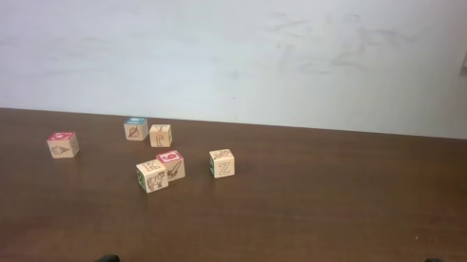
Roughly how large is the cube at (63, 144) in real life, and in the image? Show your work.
Physical size ≈ 3.9 cm
Edge pixels: (63, 132), (63, 157)
Size in pixels = 157 − 132 = 25 px
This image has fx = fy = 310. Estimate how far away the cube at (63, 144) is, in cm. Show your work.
Depth = focal length × physical size / size in pixels = 310 × 3.9 / 25 = 48.4 cm
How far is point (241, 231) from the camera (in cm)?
36.1
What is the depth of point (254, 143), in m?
0.565
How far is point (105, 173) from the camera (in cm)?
45.2
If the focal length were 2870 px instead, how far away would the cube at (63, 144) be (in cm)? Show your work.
Depth = focal length × physical size / size in pixels = 2870 × 3.9 / 25 = 447.7 cm
